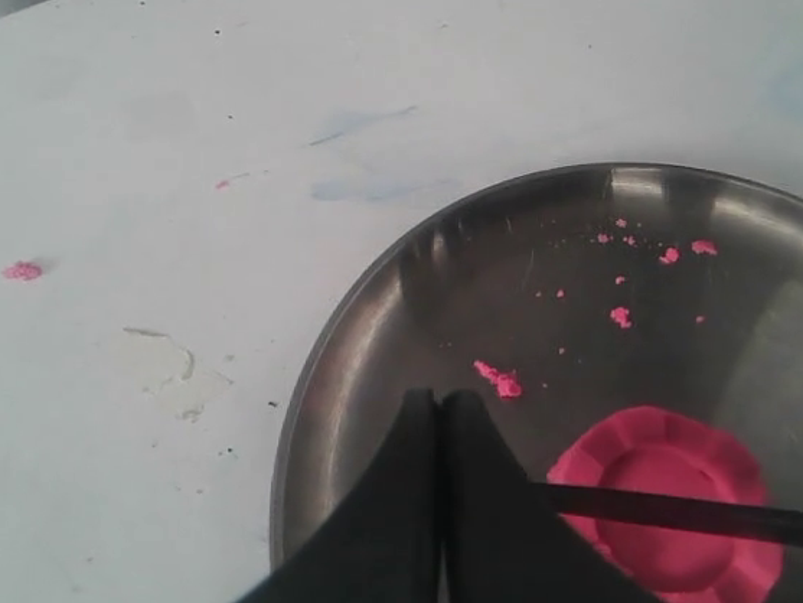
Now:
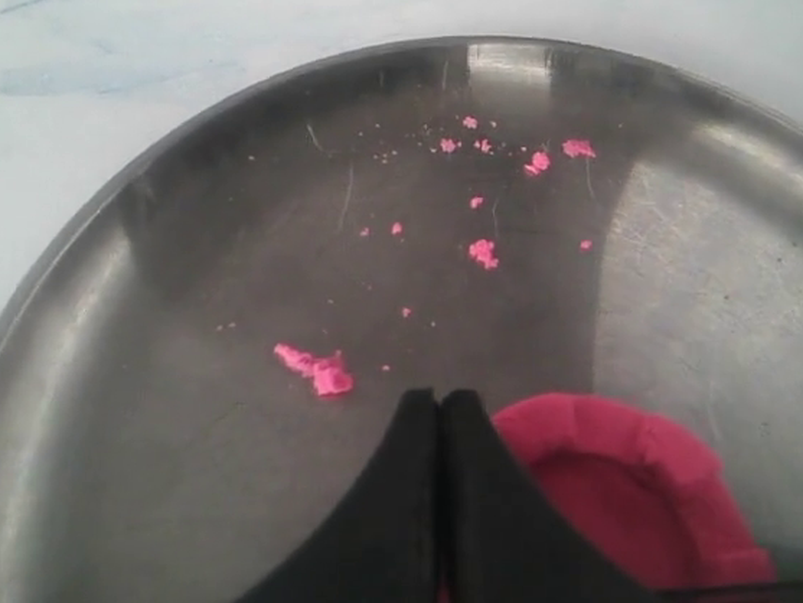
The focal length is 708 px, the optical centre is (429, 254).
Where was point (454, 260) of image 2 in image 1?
[599, 319]
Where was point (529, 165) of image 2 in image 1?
[663, 257]
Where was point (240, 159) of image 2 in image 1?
[461, 239]
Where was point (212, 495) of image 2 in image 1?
hidden
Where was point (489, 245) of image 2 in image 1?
[625, 312]
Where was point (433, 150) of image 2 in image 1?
[591, 241]
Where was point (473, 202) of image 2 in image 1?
[617, 280]
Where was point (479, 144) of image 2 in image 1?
[626, 239]
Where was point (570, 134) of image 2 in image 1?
[698, 236]
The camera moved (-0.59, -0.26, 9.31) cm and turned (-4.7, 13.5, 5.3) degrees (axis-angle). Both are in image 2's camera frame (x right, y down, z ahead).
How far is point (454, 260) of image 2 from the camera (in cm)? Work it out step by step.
In image 1: (599, 319)
Lens distortion: small
With the camera's turn undone = (599, 319) rotated by (4.7, -13.5, -5.3) degrees = (431, 252)
Shift in x = 431 - 454 = -23 px
Pixels from centre = 431 - 429 = 2 px
Depth = (focal length × move right - pixels from centre × move ahead) / shift = (708 × (-0.59) - 2 × 9.31) / (-23) = (-417.72 - 18.62) / (-23) = -436.34 / (-23) = 19.0 cm
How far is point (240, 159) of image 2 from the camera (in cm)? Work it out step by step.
In image 1: (461, 239)
Lens distortion: small
With the camera's turn undone = (461, 239) rotated by (4.7, -13.5, -5.3) degrees = (288, 185)
Shift in x = 288 - 240 = 48 px
Pixels from centre = 288 - 429 = -141 px
Depth = (focal length × move right - pixels from centre × move ahead) / shift = (708 × (-0.59) - (-141) × 9.31) / 48 = (-417.72 - (-1312.71)) / 48 = 894.99 / 48 = 18.6 cm
